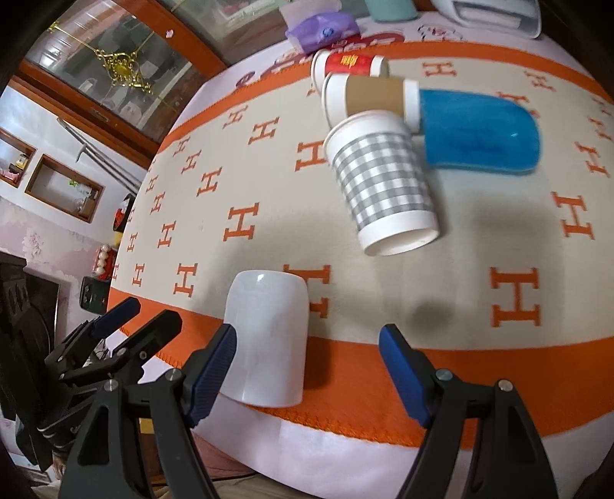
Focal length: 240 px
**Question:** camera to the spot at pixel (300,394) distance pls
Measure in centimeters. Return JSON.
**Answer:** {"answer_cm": 14.4}

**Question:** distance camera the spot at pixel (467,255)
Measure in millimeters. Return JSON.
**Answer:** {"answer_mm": 143}

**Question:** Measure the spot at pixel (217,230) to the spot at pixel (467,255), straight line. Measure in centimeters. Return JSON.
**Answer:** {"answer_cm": 25.9}

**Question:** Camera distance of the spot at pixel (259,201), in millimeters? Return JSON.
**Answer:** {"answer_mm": 247}

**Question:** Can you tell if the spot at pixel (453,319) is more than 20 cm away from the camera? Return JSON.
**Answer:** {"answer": false}

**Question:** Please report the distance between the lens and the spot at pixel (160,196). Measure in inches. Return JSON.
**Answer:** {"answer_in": 15.3}

